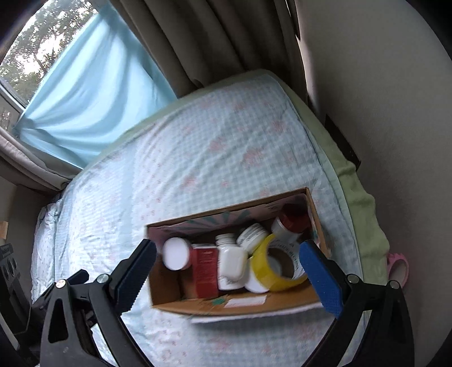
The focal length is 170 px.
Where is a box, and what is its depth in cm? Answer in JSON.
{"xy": [165, 282], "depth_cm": 31.5}
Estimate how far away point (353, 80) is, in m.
0.303
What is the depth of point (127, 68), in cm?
59.2
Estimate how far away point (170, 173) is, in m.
0.482
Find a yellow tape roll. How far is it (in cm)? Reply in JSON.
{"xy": [265, 275], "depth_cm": 23.2}
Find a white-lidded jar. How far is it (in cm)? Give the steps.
Pixel: (250, 238)
Endpoints: (243, 248), (262, 225)
Apparent span = sqrt((262 - 243)^2 + (248 - 225)^2) = 30 px
Actual span ≈ 5.1 cm
Distance from the camera = focal length * actual span / apparent span = 170 * 5.1 / 30 = 28.9 cm
